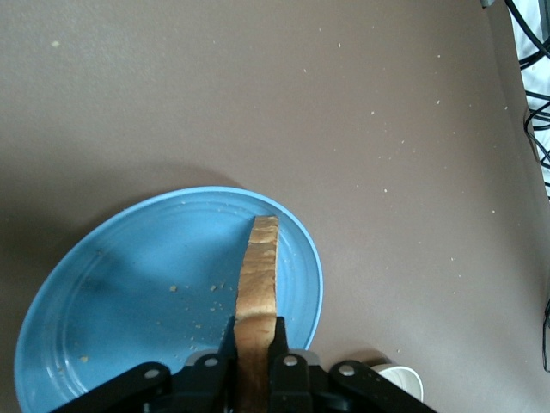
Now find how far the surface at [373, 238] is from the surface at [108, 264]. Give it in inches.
9.2
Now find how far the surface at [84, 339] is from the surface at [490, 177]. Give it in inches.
17.9
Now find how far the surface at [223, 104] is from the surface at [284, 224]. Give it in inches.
3.6
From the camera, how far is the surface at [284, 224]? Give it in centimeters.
24.1
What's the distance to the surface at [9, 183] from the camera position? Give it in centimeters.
16.8
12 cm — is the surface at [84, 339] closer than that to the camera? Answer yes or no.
no
